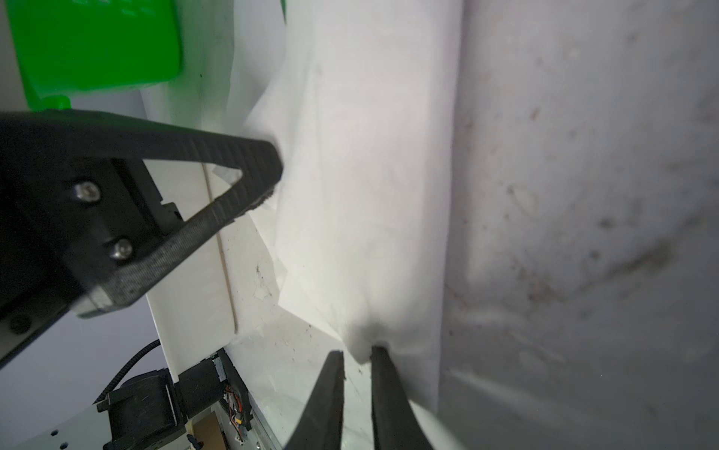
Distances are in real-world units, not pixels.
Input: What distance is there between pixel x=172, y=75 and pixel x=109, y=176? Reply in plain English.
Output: Just about 0.185 m.
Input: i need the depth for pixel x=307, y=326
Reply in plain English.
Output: Roughly 0.146 m from the viewpoint.
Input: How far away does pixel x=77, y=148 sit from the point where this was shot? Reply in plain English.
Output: Close to 0.077 m.
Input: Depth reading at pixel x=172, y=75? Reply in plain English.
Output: Its depth is about 0.224 m.
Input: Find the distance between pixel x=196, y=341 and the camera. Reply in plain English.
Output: Around 0.249 m.
